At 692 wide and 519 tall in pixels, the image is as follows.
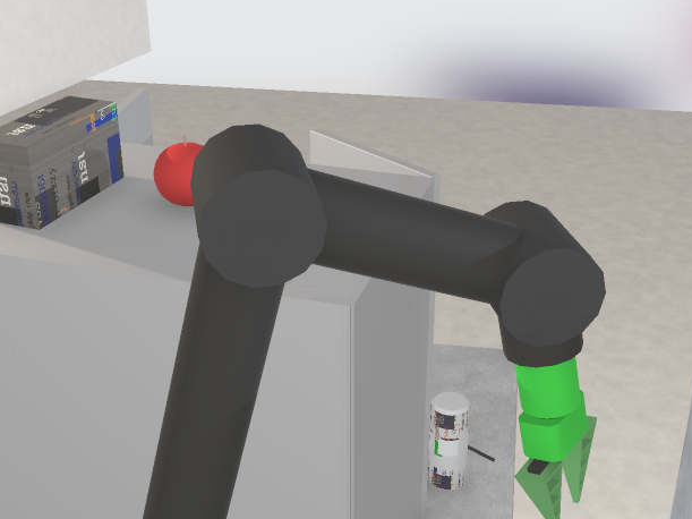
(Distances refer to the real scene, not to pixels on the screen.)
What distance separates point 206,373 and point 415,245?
177 mm

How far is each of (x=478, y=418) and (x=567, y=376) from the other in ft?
2.46

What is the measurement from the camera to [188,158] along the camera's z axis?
3.417 ft

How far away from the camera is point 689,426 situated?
175.7 centimetres

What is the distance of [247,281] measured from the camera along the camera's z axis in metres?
0.70

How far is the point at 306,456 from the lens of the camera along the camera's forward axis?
3.179ft

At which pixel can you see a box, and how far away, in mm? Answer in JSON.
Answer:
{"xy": [49, 161], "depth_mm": 1020}

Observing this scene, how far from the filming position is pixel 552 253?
0.77m

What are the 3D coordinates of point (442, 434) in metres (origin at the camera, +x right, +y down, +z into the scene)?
(0.130, 0.236, 1.376)

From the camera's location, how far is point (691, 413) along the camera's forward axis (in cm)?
174.6

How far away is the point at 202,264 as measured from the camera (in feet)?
2.38

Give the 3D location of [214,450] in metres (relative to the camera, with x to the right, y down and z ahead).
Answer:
(-0.099, 0.143, 0.771)

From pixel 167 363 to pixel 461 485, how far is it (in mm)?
598

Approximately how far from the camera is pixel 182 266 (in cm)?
95.1

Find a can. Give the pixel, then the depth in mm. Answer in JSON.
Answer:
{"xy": [449, 441], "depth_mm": 1377}
